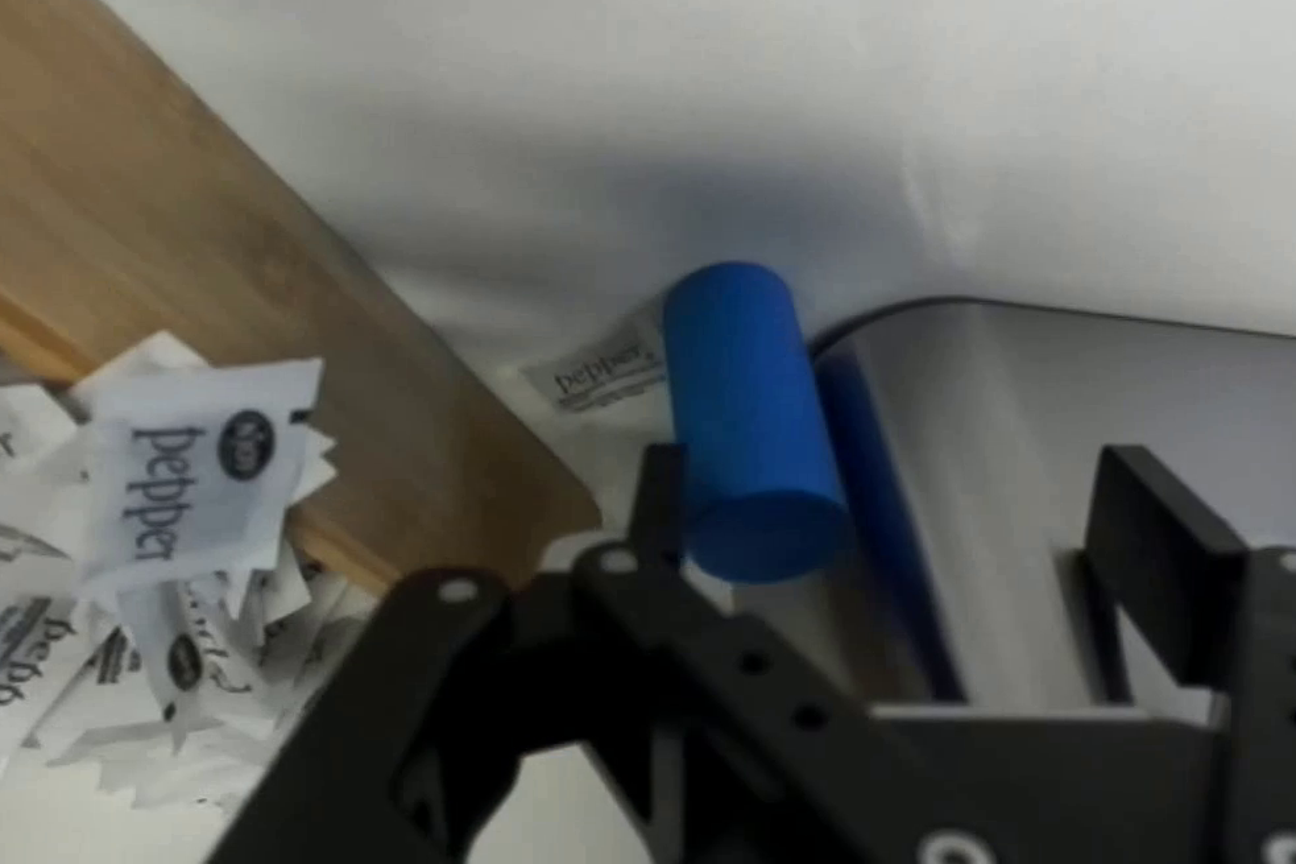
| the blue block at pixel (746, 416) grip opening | 2.7 cm |
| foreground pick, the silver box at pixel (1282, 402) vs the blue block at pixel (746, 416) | The blue block |
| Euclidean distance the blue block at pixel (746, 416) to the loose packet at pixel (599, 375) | 6.0 cm |
